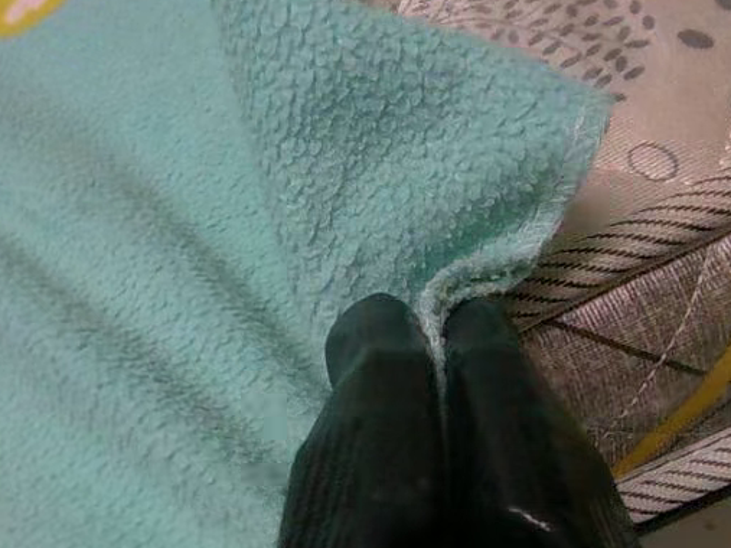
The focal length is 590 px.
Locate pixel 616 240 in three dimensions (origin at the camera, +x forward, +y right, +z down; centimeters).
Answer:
(9.5, 4.0, -0.5)

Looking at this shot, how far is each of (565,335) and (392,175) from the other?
39mm

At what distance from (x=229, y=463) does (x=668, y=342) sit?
0.262 ft

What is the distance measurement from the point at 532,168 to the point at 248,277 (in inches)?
2.19

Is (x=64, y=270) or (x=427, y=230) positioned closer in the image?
(x=427, y=230)

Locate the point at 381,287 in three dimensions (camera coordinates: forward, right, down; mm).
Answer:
(96, 3, 2)

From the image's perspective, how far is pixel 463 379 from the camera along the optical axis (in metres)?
0.072

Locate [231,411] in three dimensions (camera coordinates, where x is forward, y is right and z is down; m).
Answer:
(0.104, -0.023, 0.024)

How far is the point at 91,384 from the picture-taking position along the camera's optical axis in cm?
11.1

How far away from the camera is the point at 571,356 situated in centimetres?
9.9

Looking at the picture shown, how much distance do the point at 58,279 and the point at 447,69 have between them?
0.288 ft

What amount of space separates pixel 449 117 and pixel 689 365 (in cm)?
6.4

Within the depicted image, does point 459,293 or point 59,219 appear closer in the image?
point 459,293

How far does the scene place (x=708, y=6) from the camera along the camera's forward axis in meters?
0.132

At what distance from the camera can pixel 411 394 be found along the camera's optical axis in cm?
6.8

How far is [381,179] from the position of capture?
9.9 cm

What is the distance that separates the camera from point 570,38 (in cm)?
13.0

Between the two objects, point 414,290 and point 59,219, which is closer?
point 414,290

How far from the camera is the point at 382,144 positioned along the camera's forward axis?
99mm

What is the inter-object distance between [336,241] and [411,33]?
0.112ft

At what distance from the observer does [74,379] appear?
0.369 ft
